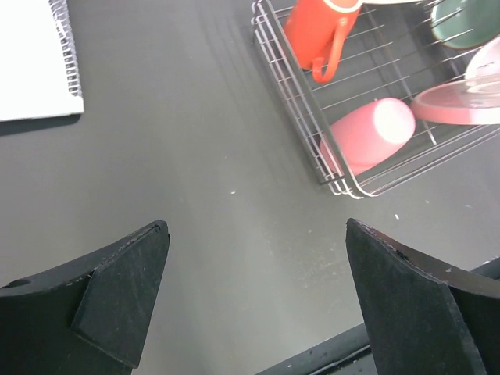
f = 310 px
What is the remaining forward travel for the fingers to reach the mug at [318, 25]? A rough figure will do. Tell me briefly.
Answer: 30 centimeters more.
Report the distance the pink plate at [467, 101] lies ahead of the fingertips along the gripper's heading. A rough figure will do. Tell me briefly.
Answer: Approx. 24 centimeters.
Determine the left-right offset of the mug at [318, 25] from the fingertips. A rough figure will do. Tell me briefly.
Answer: Just about 7 centimeters right.
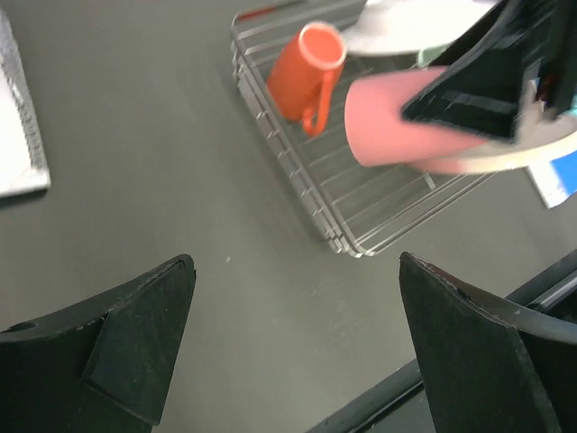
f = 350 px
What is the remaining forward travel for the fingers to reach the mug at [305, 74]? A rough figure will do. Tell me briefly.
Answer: 30 centimeters more.
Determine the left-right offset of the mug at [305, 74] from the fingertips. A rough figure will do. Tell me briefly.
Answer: Just about 1 centimeter right.
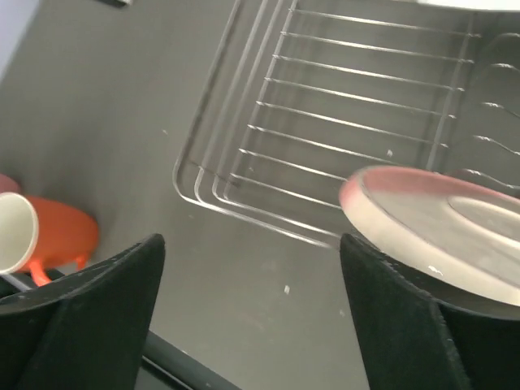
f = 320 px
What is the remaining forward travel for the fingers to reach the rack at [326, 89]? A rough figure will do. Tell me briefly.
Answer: 26 centimeters more.
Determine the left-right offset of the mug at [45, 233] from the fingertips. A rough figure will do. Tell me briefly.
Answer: Just about 22 centimeters left.
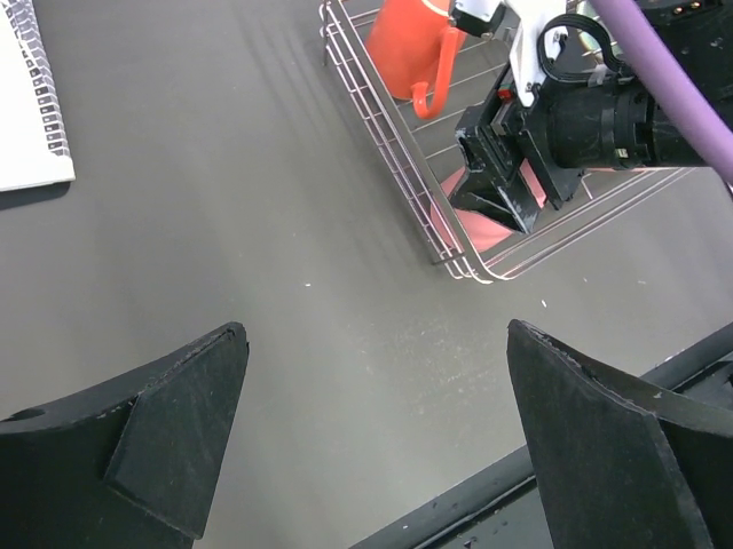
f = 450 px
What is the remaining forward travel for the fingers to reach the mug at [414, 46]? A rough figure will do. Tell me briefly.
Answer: 31 centimeters more.
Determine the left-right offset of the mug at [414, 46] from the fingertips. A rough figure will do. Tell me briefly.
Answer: Just about 3 centimeters right.
